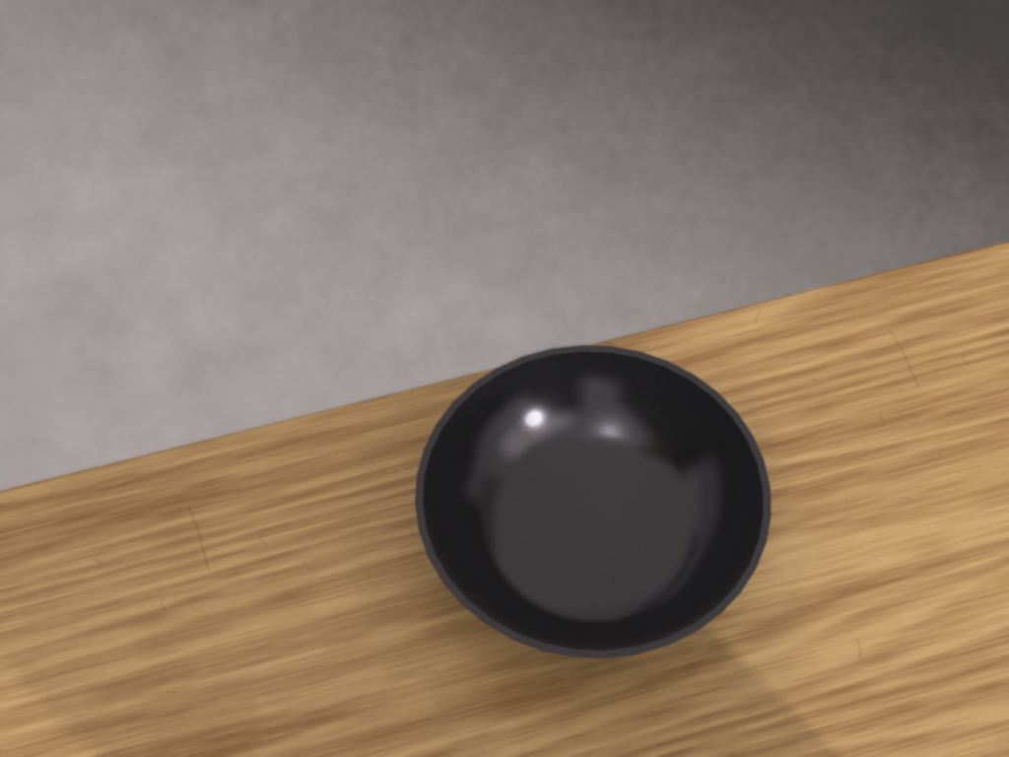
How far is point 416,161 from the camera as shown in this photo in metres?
2.180

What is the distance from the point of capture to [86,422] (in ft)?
6.655

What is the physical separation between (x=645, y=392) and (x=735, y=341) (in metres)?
0.061

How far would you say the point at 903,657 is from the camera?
889 mm

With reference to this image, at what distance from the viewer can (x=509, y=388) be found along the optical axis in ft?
3.010

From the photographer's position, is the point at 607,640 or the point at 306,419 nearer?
the point at 607,640

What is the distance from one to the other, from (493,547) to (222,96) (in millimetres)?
1380

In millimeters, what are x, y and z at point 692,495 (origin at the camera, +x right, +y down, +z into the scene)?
(74, 46, 915)

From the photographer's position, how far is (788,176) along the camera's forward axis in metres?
2.173

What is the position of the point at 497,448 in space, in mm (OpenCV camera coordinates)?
(-3, 28, 920)

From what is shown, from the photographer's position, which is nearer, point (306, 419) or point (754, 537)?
point (754, 537)

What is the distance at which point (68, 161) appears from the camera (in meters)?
2.177

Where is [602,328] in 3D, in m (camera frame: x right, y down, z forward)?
(0.088, -0.045, 2.083)

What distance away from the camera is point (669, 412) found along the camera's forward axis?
921 millimetres

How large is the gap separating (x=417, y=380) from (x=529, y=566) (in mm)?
1155

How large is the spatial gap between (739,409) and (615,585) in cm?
9.8

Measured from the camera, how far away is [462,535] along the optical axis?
899 mm

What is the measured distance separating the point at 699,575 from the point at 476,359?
1179 millimetres

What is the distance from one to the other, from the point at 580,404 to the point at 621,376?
0.020 meters

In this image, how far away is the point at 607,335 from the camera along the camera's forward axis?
6.822ft
